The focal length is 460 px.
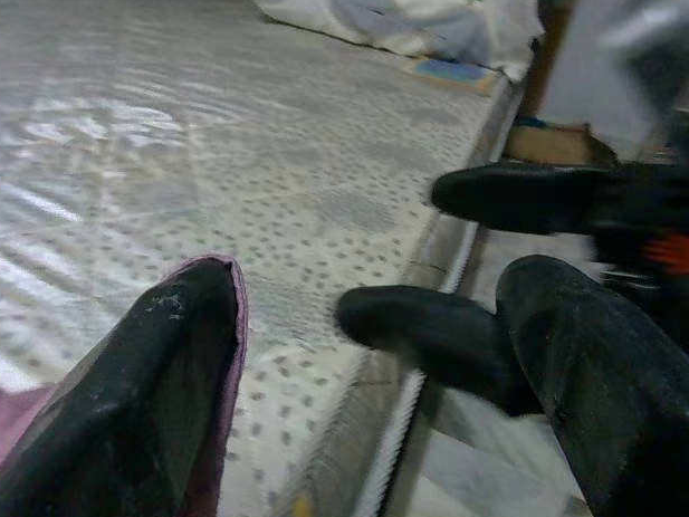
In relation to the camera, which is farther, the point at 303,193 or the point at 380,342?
the point at 303,193

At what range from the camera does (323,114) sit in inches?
25.99

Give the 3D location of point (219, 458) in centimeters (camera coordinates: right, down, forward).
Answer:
(-2.4, 3.9, 8.9)

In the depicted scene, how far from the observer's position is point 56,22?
2.946 feet

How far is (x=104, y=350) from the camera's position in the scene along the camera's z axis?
2.50 inches

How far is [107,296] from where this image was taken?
35.3 centimetres

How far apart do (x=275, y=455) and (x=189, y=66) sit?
70.7cm

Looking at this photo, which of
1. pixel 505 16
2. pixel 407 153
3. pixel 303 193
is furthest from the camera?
pixel 505 16

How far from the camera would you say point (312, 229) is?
44.2cm

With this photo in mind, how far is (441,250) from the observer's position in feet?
1.506

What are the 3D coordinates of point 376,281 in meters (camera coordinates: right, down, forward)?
(0.028, 0.020, 0.393)

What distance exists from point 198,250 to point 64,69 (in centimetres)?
52.4

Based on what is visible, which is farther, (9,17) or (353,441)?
(9,17)

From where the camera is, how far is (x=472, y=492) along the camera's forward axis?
69.2cm

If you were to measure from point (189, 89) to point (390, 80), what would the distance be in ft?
1.142

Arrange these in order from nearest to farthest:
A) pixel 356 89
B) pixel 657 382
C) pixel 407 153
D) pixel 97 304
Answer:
1. pixel 657 382
2. pixel 97 304
3. pixel 407 153
4. pixel 356 89

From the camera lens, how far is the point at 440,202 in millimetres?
195

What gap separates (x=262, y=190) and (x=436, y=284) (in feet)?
0.679

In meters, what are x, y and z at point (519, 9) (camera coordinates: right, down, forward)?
(0.364, -0.517, 0.933)

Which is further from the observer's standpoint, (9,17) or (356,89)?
(9,17)

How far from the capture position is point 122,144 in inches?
21.22
